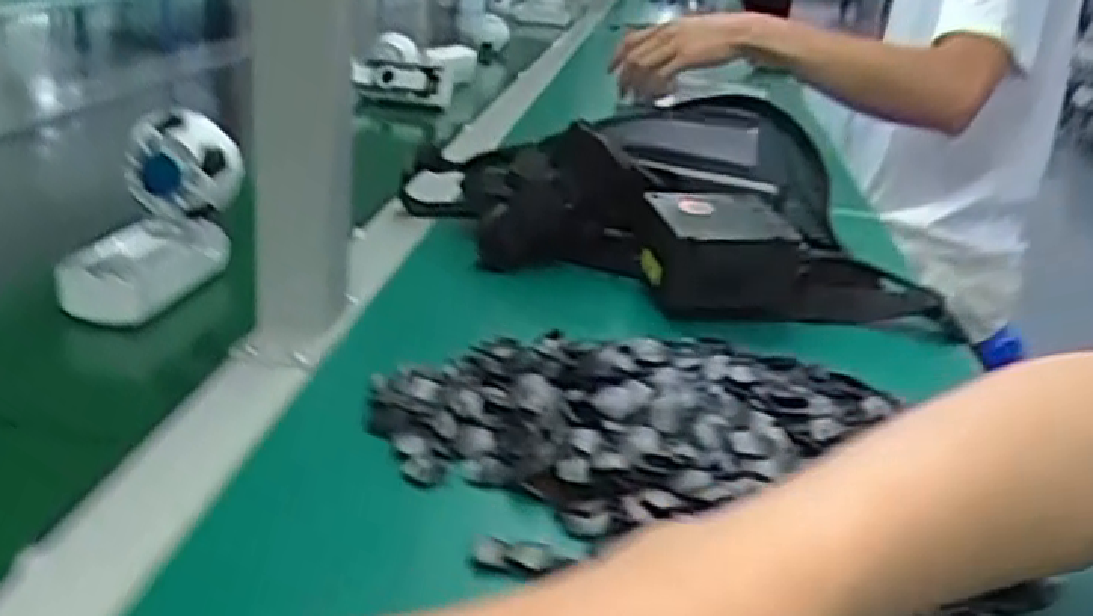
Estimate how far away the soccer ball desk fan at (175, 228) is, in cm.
58.0
